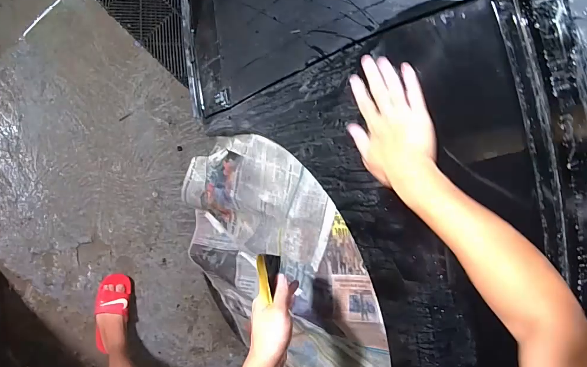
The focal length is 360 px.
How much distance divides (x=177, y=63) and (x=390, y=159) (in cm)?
104.9

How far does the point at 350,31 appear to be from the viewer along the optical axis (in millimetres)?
494

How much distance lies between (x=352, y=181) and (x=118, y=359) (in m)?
0.779

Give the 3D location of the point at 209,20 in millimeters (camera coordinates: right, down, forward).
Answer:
(-231, -411, 854)

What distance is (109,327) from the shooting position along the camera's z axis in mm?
952

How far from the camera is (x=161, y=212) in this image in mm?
1194

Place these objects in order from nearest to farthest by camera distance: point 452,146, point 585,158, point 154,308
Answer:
point 585,158 → point 452,146 → point 154,308

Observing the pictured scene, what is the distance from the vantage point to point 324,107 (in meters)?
0.569

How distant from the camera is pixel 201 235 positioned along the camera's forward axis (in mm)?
1026

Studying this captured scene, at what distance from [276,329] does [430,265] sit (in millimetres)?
231

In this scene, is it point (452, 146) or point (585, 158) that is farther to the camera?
point (452, 146)

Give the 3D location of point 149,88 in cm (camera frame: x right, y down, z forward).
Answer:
(-51.4, -31.5, 117.0)

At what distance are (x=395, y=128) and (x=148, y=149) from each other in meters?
0.968

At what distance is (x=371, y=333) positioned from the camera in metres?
0.623

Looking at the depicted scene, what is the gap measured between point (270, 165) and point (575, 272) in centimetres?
59.8

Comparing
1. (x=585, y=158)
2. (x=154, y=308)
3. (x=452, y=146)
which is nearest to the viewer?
(x=585, y=158)

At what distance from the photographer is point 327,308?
26.74 inches

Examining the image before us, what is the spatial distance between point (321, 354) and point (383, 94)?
1.945 ft

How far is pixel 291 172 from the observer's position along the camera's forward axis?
0.726 meters

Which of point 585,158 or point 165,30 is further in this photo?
point 165,30

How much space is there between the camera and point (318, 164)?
0.601 m

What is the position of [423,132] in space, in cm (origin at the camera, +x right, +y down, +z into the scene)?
(15.7, -6.1, 41.8)
